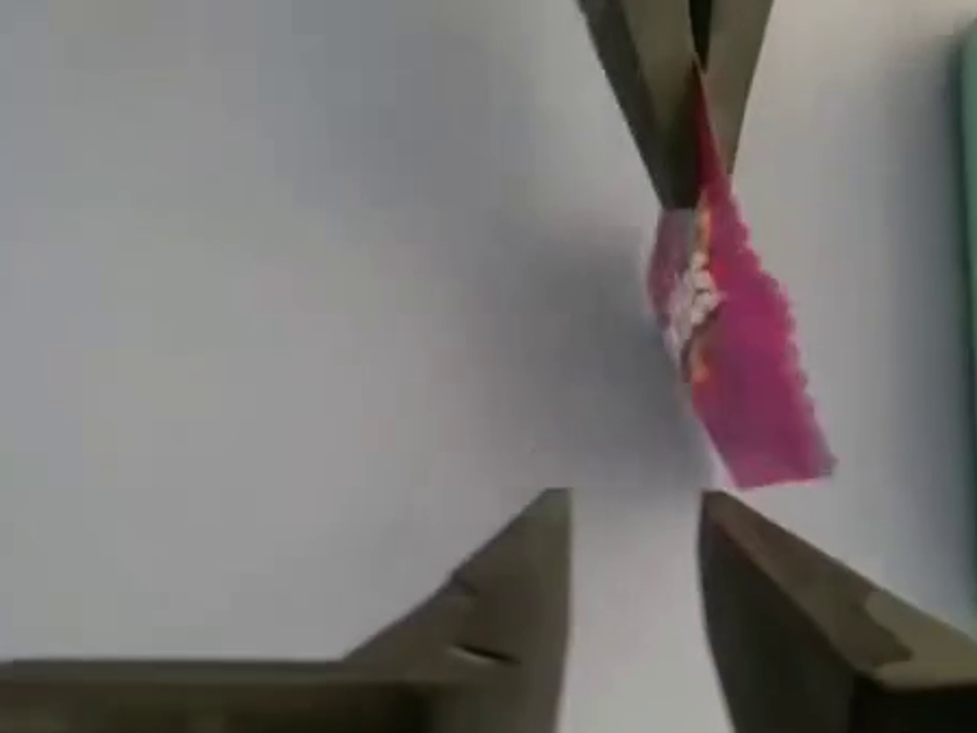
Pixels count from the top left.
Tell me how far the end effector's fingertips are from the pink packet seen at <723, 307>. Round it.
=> About 3 cm.
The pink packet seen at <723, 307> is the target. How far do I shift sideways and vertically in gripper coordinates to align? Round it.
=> 1 cm right and 3 cm up.
